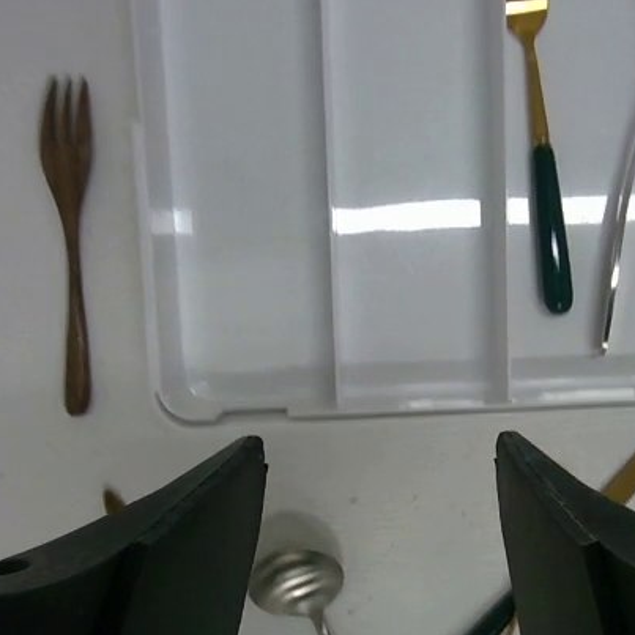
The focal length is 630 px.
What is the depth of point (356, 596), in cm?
33.4
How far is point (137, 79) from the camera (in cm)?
28.0
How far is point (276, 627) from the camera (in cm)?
33.4
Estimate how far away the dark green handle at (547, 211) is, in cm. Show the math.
True span ≈ 8.2 cm
Edge pixels: (540, 145), (559, 313)
Span in pixels = √((559 − 540)² + (313 − 145)²) = 169 px
Depth = focal length × true span / span in pixels = 630 × 8.2 / 169 = 30.6 cm
